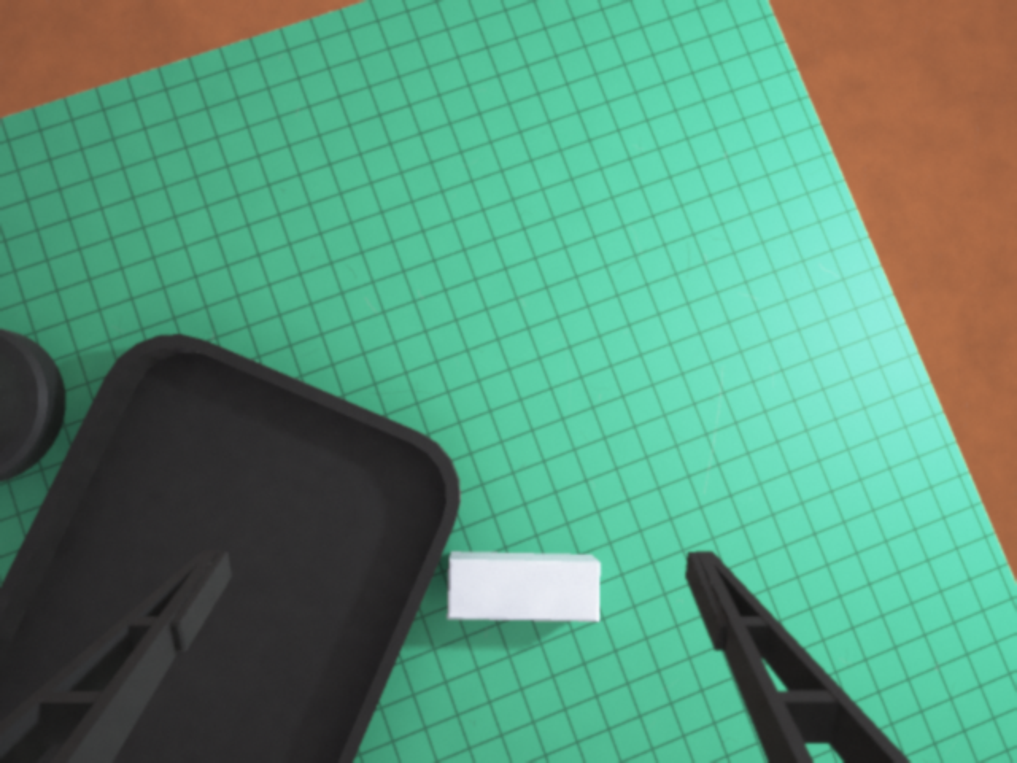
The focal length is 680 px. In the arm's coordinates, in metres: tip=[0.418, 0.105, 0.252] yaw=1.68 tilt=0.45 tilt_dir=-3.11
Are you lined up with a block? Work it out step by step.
Block: pixel (523, 587)
Where the gripper would land: (471, 491)
Error right in the image ~ 0.028 m
Error up in the image ~ -0.048 m
Image right, in the arm's axes = (cos(yaw), sin(yaw)) = (cos(1.68), sin(1.68)) = (-0.109, 0.994)
Image up, in the arm's axes = (-sin(yaw), cos(yaw)) = (-0.994, -0.109)
Move = error right * image right + error up * image up = 0.028 * (-0.109, 0.994) + (-0.048) * (-0.994, -0.109) = (0.045, 0.033) m
New position = tip + move = (0.418, 0.105) + (0.045, 0.033) = (0.463, 0.138) m
Length of the move = sqrt(0.045**2 + 0.033**2) = 0.056 m
Lined up (within 0.02 m)? 0.056 >= 0.02, so no
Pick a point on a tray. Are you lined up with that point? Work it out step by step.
Tray: pixel (286, 531)
Where the gripper would land: (471, 491)
Error right in the image ~ -0.105 m
Error up in the image ~ -0.022 m
Image right, in the arm's axes = (cos(yaw), sin(yaw)) = (cos(1.68), sin(1.68)) = (-0.109, 0.994)
Image up, in the arm's axes = (-sin(yaw), cos(yaw)) = (-0.994, -0.109)
Move = error right * image right + error up * image up = -0.105 * (-0.109, 0.994) + (-0.022) * (-0.994, -0.109) = (0.033, -0.102) m
New position = tip + move = (0.418, 0.105) + (0.033, -0.102) = (0.451, 0.003) m
Length of the move = sqrt(0.033**2 + (-0.102)**2) = 0.107 m
Lined up (within 0.02 m)? 0.107 >= 0.02, so no
